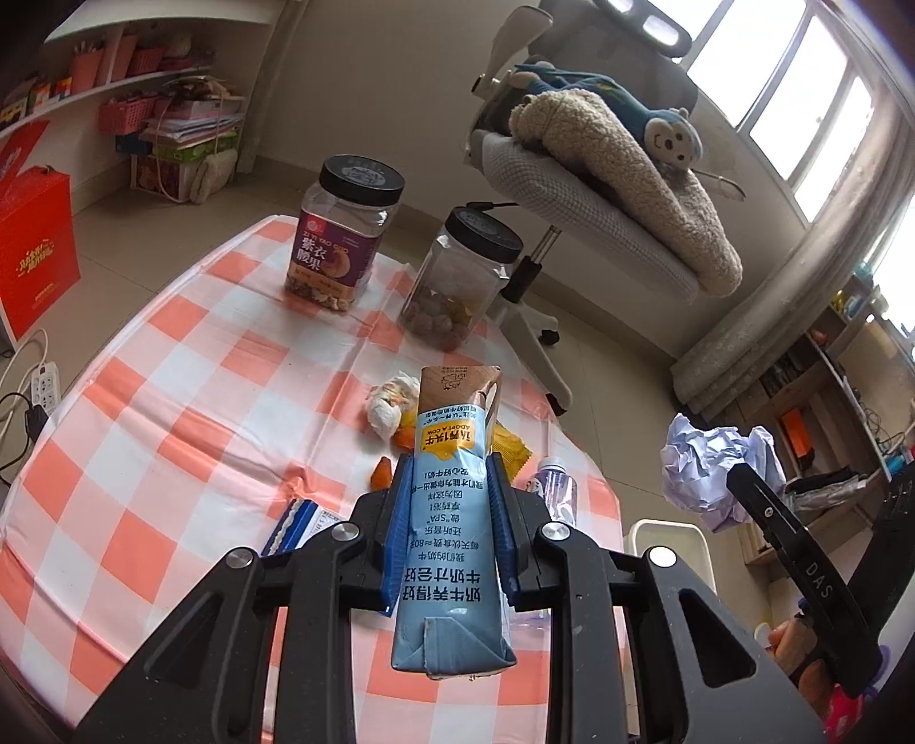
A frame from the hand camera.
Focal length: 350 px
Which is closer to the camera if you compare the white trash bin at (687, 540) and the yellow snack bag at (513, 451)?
the yellow snack bag
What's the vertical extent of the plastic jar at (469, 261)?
15.4 cm
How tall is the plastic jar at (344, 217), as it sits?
16.5 cm
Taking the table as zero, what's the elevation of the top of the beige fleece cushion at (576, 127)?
36.2 cm
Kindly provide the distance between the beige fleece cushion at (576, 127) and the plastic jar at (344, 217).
32.7 cm
